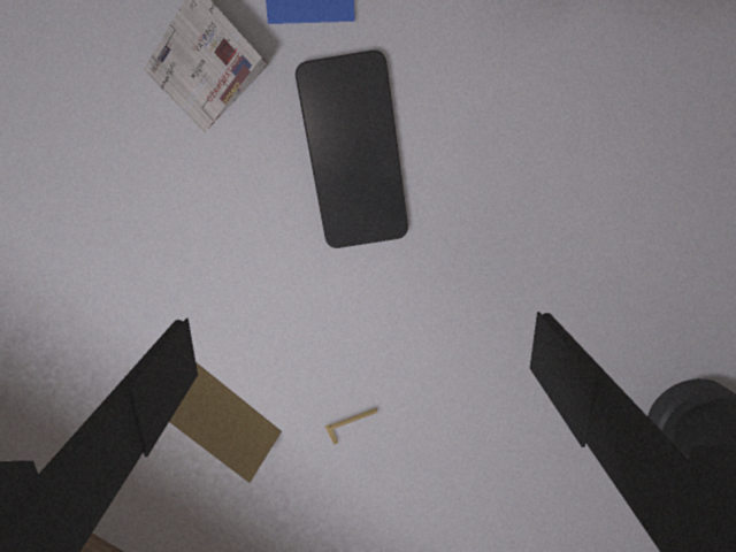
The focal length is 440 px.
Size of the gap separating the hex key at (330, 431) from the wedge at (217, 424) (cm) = 4
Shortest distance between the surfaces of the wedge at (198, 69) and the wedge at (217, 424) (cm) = 20
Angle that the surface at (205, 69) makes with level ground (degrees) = 20
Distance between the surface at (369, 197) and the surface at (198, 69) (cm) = 17
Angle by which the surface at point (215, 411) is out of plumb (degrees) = 35
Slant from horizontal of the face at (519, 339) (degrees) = 0
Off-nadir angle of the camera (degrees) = 16
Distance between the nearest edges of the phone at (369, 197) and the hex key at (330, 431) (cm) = 17
